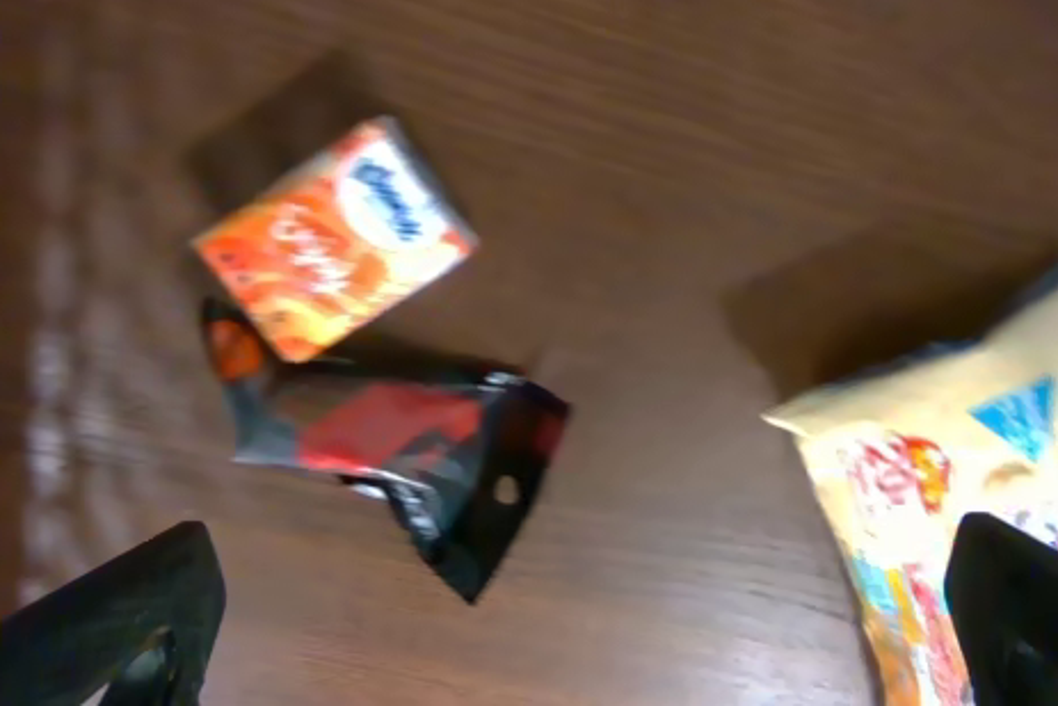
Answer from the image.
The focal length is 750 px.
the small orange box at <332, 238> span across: 5.3 centimeters
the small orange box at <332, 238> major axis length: 7.6 centimeters
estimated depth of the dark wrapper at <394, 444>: 25.5 centimeters
